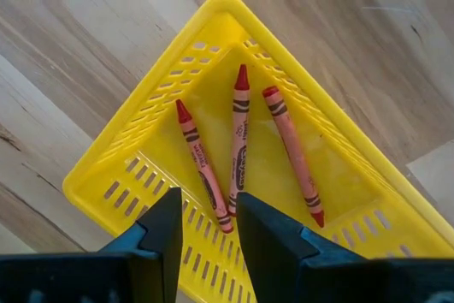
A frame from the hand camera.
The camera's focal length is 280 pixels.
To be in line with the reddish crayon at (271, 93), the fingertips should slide 3.2 cm to the right.
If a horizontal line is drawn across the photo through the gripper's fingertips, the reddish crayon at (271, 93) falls above it.
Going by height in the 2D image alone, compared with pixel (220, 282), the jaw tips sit higher.
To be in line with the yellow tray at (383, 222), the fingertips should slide 9.6 cm to the right.
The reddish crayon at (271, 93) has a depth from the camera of 14.4 cm.
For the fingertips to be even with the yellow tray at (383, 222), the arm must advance 3.3 cm.
